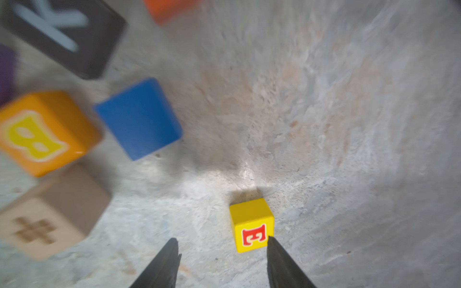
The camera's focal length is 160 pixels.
Looking at this photo, what's the depth of the yellow block located at (252, 216) in inches?

roughly 5in

Could a parallel gripper set to 0.71in close around the yellow block located at (252, 216)? Write 1 for yes and 0 for no.

0

